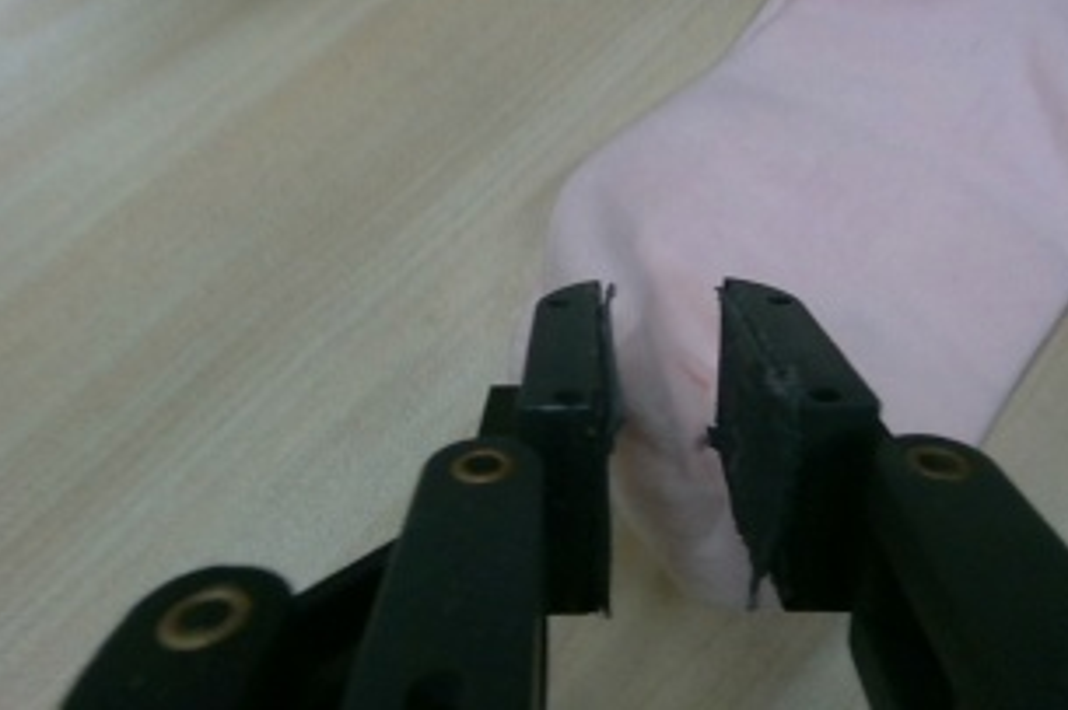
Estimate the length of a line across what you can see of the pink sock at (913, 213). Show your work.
Physical size: about 8.5 cm
Edges: (730, 54), (1049, 332)
Size in pixels = sqrt((1049 - 730)^2 + (332 - 54)^2) = 423 px
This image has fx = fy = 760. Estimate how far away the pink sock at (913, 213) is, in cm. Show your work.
Depth = focal length * physical size / size in pixels = 760 * 8.5 / 423 = 15.3 cm
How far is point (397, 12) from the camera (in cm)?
16.8
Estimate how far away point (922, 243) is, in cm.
13.8
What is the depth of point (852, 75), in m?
0.16
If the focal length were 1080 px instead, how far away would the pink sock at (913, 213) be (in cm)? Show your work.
Depth = focal length * physical size / size in pixels = 1080 * 8.5 / 423 = 21.7 cm
